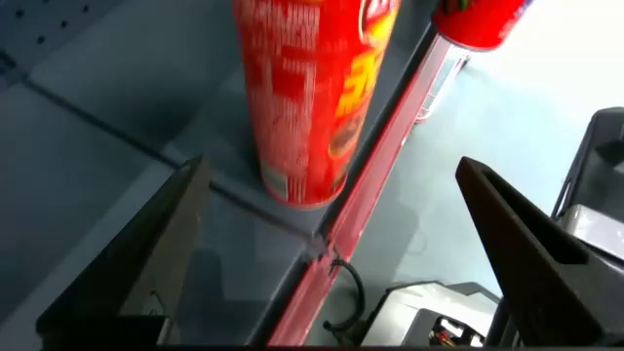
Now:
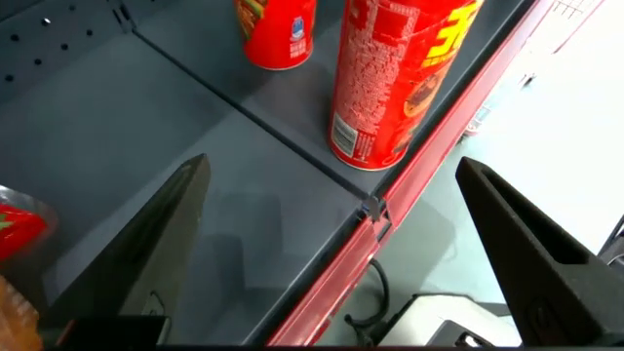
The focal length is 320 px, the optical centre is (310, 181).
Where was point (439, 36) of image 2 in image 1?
[345, 86]
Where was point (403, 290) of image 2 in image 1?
[376, 284]
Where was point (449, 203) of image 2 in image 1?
[409, 192]
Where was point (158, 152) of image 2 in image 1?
[69, 224]
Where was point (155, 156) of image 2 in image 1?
[66, 229]
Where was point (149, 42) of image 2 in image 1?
[46, 92]
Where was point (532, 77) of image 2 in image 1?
[468, 59]
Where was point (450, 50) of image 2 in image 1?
[364, 93]
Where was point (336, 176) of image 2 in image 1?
[275, 221]
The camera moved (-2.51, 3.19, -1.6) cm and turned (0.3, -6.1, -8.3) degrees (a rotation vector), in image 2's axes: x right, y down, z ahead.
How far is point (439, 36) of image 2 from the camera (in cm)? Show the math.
In image 1: (345, 86)
Lens distortion: small
With the camera's turn undone = (345, 86) rotated by (-0.3, 6.1, 8.3) degrees = (393, 95)
Disparity in y = 95 - 36 = 59 px
Pixels from centre = 95 - 181 = -86 px
Depth = (focal length × move down - pixels from centre × move ahead) / disparity = (320 × 3.19 - (-86) × (-1.6)) / 59 = (1020.8 - 137.6) / 59 = 883.2 / 59 = 15.0 cm
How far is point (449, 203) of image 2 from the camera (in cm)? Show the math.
In image 1: (409, 192)
Lens distortion: small
With the camera's turn undone = (409, 192) rotated by (-0.3, 6.1, 8.3) degrees = (445, 211)
Disparity in y = 211 - 203 = 8 px, too small to triangulate
Estimated depth ≈ 127.3 cm
